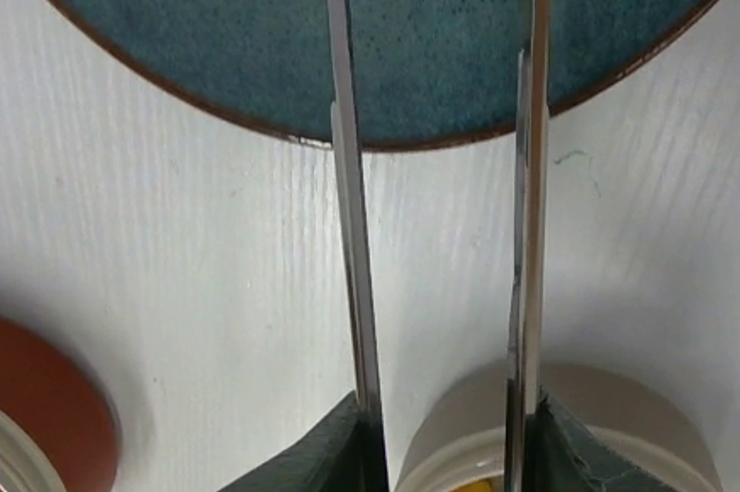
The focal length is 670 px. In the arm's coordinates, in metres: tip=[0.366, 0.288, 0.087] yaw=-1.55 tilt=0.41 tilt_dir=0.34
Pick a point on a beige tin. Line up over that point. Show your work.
Beige tin: pixel (645, 438)
Spot straight below the gripper: (482, 265)
Offset right in the picture: about 0.053 m
Offset up in the picture: about -0.039 m
Picture right, in the arm's axes = (cos(yaw), sin(yaw)) = (cos(-1.55), sin(-1.55)) = (0.021, -1.000)
Picture up, in the arm's axes = (-sin(yaw), cos(yaw)) = (1.000, 0.021)
Move = offset right * picture right + offset up * picture up = 0.053 * (0.021, -1.000) + (-0.039) * (1.000, 0.021) = (-0.038, -0.054) m
Goal = tip + move = (0.366, 0.288) + (-0.038, -0.054) = (0.328, 0.234) m
Length of the move = sqrt((-0.038)^2 + (-0.054)^2) = 0.066 m
Lined up before the move (within 0.02 m)? 0.066 >= 0.02, so no
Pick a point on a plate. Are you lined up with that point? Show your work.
Plate: pixel (423, 14)
Spot straight below the gripper: (482, 265)
Offset right in the picture: about -0.014 m
Offset up in the picture: about 0.074 m
Picture right, in the arm's axes = (cos(yaw), sin(yaw)) = (cos(-1.55), sin(-1.55)) = (0.021, -1.000)
Picture up, in the arm's axes = (-sin(yaw), cos(yaw)) = (1.000, 0.021)
Move = offset right * picture right + offset up * picture up = -0.014 * (0.021, -1.000) + 0.074 * (1.000, 0.021) = (0.074, 0.016) m
Goal = tip + move = (0.366, 0.288) + (0.074, 0.016) = (0.440, 0.304) m
Length of the move = sqrt(0.074^2 + 0.016^2) = 0.076 m
Lined up (within 0.02 m)? 0.076 >= 0.02, so no
